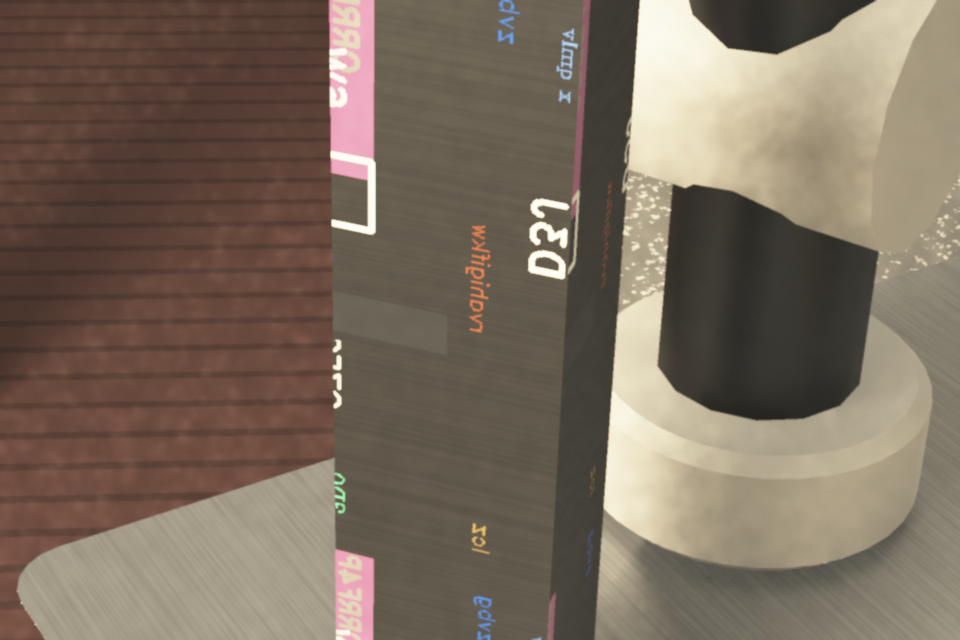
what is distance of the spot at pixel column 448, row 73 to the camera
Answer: Roughly 37.5cm from the viewpoint.
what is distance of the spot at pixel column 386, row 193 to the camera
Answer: Roughly 39.2cm from the viewpoint.
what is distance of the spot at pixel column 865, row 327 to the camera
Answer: Roughly 53.7cm from the viewpoint.
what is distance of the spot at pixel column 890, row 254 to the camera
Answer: Roughly 67.2cm from the viewpoint.
